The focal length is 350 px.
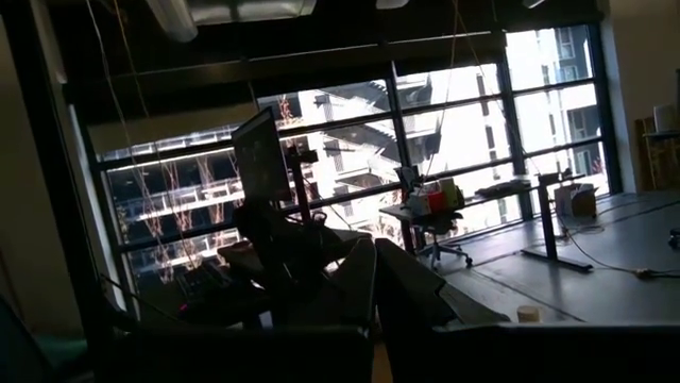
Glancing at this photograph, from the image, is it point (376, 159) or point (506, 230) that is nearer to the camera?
point (376, 159)

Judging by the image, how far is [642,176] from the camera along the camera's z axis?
4.401 m

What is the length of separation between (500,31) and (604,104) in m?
1.874

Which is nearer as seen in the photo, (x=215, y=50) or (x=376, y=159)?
(x=215, y=50)

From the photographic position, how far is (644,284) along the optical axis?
2.411 metres

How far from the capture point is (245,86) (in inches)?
137.20

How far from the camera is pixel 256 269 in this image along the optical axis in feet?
3.674

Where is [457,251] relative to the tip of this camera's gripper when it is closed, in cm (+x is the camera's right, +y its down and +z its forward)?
(116.8, 62.8, 354.8)

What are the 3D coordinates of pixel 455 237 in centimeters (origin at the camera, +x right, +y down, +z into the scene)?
(130.6, 56.4, 413.5)

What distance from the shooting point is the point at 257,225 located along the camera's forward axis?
0.785 metres

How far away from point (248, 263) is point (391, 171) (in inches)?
113.54

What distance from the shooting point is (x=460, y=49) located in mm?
4041

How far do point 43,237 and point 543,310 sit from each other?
4102mm

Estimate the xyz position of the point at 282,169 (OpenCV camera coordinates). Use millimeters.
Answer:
(-217, -71, 1151)

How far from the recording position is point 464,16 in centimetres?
391.6

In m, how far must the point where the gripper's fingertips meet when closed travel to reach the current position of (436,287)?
0.040

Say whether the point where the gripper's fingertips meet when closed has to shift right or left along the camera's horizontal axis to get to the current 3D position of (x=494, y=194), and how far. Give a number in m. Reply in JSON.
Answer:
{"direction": "right", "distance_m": 1.131}

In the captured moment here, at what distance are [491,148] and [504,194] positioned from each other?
179.0 cm

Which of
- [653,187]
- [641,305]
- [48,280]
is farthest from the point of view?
[653,187]

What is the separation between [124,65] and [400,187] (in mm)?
2991

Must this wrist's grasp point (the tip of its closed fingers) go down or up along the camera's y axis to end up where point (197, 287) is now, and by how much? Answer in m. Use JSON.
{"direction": "down", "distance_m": 0.315}

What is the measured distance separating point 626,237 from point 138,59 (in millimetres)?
4895

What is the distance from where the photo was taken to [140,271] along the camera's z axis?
339.5cm

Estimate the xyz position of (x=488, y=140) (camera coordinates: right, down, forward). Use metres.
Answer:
(1.749, -0.618, 4.240)

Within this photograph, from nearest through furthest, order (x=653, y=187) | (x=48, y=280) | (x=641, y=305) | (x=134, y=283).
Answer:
1. (x=641, y=305)
2. (x=48, y=280)
3. (x=134, y=283)
4. (x=653, y=187)

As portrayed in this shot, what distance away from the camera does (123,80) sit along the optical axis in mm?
3195

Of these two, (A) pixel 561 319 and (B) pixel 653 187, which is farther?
(B) pixel 653 187
